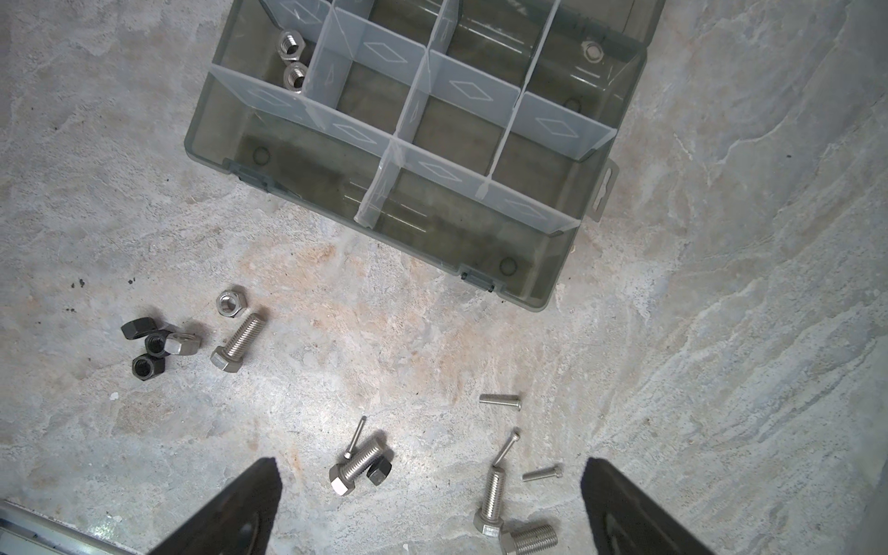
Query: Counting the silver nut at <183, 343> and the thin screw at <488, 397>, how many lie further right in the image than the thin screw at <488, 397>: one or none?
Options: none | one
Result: none
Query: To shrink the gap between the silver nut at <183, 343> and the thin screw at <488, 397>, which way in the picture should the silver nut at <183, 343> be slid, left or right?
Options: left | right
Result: right
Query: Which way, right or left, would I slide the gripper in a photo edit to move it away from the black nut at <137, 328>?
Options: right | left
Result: right
